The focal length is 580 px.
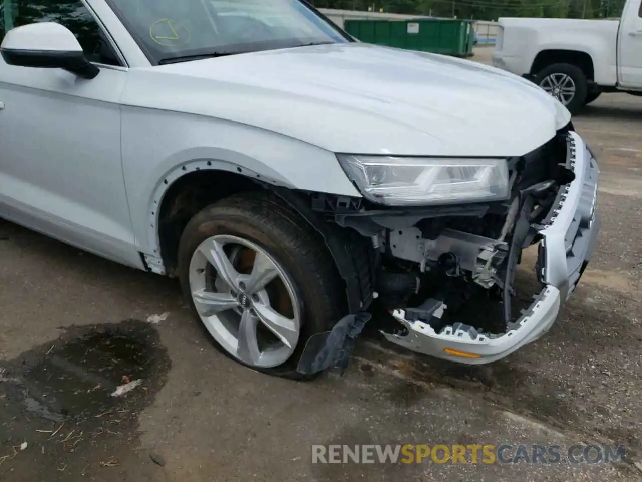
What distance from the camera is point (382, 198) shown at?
1.99 m

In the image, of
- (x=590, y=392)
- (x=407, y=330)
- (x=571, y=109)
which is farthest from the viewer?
(x=571, y=109)

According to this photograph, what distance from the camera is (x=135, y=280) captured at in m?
3.52

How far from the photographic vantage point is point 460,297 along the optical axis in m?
2.52

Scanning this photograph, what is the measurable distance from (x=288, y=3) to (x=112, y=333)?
2.16m

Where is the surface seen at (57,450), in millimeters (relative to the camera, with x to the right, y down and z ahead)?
(-1008, 799, 2234)

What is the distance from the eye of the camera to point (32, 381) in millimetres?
2621

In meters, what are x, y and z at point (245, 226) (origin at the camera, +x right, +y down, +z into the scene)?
(-0.30, -0.06, 2.33)

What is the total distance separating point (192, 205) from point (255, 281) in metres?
0.50

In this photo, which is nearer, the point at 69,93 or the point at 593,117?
the point at 69,93

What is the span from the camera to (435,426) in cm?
234

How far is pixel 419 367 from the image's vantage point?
2688 mm

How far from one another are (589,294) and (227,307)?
2.05m

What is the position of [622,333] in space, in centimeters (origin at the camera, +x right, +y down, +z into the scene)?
(152, 46, 294)

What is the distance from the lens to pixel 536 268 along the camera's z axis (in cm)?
206

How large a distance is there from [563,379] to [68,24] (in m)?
2.85

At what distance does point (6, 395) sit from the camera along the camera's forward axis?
2.53 meters

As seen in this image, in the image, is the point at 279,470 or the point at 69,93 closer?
the point at 279,470

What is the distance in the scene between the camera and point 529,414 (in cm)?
238

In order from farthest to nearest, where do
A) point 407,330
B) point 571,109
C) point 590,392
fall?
point 571,109, point 590,392, point 407,330

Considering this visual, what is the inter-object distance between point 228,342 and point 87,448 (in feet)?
2.39

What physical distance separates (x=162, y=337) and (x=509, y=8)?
55540mm
